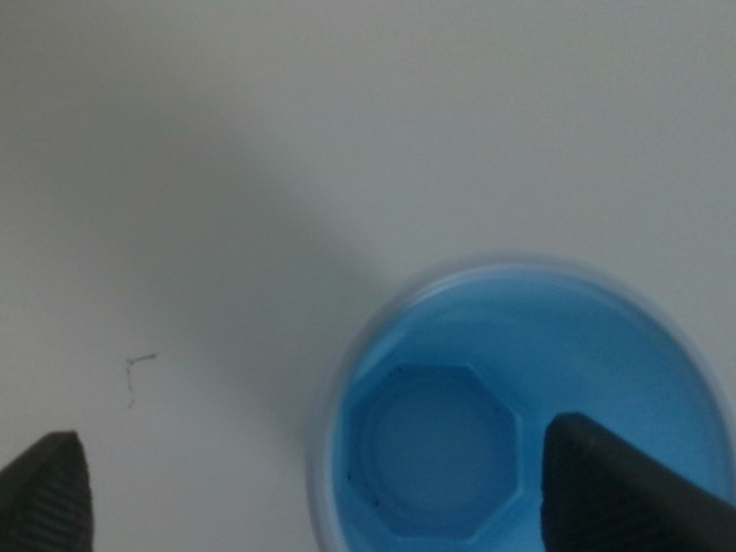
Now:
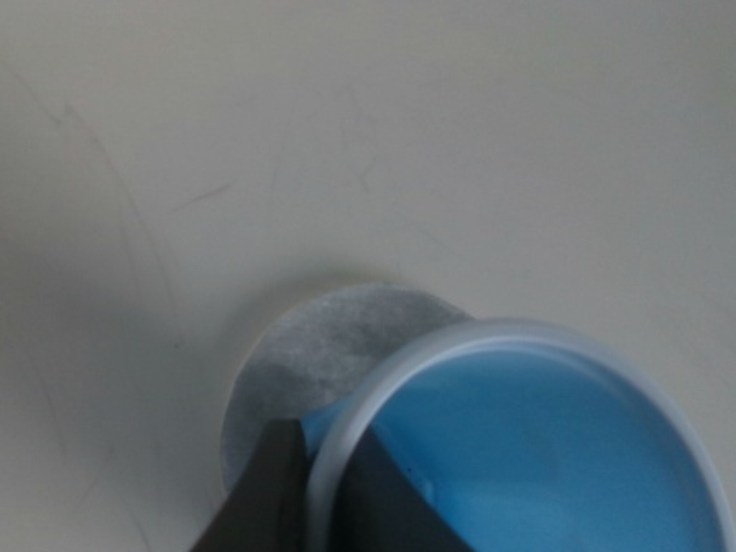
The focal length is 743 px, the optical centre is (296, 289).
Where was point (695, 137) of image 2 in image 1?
out of view
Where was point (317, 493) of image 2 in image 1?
moved
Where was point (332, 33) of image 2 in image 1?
out of view
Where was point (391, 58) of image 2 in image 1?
out of view
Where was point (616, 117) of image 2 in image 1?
out of view
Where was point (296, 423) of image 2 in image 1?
moved
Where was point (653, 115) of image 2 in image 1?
out of view
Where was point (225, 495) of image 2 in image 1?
on the gripper
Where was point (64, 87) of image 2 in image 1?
out of view
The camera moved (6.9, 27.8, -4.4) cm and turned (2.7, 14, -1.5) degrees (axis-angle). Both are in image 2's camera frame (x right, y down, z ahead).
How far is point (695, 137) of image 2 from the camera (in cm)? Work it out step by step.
Same point in image 1: out of view, so can't triangulate
Estimated depth ≈ 25.4 cm
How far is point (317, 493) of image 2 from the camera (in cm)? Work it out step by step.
Same point in image 1: it moved, so can't triangulate
Estimated depth ≈ 10.4 cm
